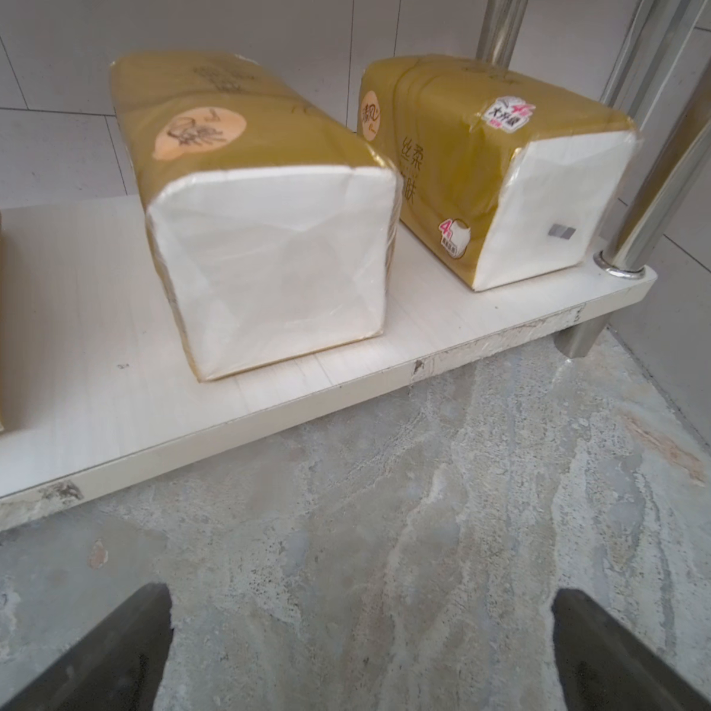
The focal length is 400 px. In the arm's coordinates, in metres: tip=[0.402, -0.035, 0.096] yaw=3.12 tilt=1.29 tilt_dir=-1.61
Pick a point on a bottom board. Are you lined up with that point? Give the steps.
Bottom board: pixel (454, 319)
Going straight down, the gripper lands at: (346, 693)
Error right in the image ≈ 0.048 m
Error up in the image ≈ 0.132 m
Image right, in the arm's axes = (cos(yaw), sin(yaw)) = (cos(3.12), sin(3.12)) = (-1.000, 0.022)
Image up, in the arm's axes = (-sin(yaw), cos(yaw)) = (-0.022, -1.000)
Move = error right × image right + error up × image up = 0.048 × (-1.000, 0.022) + 0.132 × (-0.022, -1.000) = (-0.051, -0.131) m
Target = tip + move = (0.402, -0.035) + (-0.051, -0.131) = (0.351, -0.166) m
Distance to move = √((-0.051)² + (-0.131)²) = 0.141 m
Lined up (within 0.02 m)? 0.141 ≥ 0.02, so no
